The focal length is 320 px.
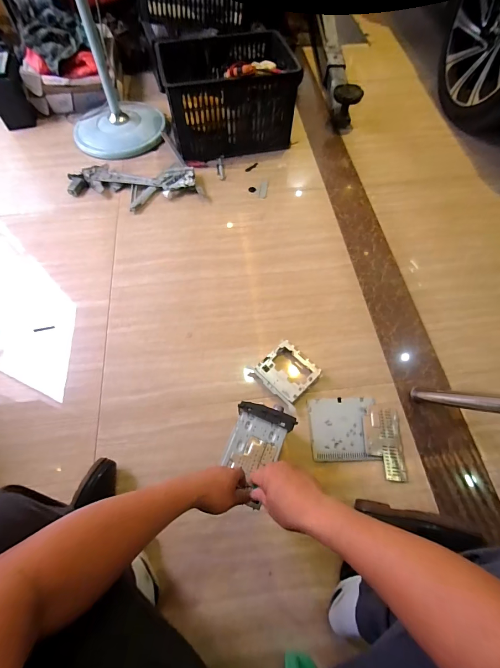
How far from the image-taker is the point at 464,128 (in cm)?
138.9

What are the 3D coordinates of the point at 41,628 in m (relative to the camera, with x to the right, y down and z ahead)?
(-0.176, 0.250, 0.268)

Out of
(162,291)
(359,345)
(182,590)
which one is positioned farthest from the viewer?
(162,291)

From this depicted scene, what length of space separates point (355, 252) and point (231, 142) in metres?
0.721

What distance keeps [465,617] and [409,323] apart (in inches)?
31.93

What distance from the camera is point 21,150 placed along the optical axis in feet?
5.216

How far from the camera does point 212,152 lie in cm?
133.5

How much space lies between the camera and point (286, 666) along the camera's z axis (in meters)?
0.586

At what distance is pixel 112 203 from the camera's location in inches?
48.50

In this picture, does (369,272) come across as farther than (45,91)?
No

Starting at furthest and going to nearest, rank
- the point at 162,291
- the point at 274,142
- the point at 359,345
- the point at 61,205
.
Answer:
the point at 274,142, the point at 61,205, the point at 162,291, the point at 359,345

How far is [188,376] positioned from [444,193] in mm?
1148

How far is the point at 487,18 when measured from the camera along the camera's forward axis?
4.006 ft

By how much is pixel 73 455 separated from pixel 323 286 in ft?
2.796

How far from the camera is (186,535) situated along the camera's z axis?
72.4 centimetres

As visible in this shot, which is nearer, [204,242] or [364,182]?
[204,242]

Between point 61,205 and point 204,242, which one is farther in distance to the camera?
point 61,205

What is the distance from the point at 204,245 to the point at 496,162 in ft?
4.328

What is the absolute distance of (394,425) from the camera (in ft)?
2.726

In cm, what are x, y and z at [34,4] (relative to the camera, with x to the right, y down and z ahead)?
(-105.9, -161.6, 155.3)

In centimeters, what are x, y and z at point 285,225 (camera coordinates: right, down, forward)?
(13.1, -39.7, 116.0)

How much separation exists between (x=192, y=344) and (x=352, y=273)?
578mm

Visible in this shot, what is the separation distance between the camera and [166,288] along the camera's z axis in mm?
1021
